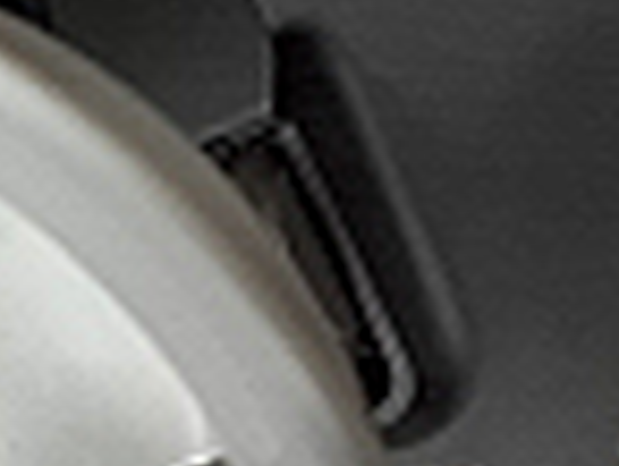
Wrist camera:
Measured in 3D, the distance from the surface at x=606, y=326 to the surface at x=529, y=419 is 6cm.
The surface at x=326, y=88 lies at roughly 42cm from the camera.
Looking through the camera, the surface at x=555, y=241 is about 41cm away.
Going straight from the surface at x=385, y=283 to the surface at x=326, y=88 covers 11cm.
From the viewpoint of this photo, the surface at x=529, y=419 is 43cm away.
The actual distance between the surface at x=301, y=139 and the surface at x=555, y=241 is close to 13cm.
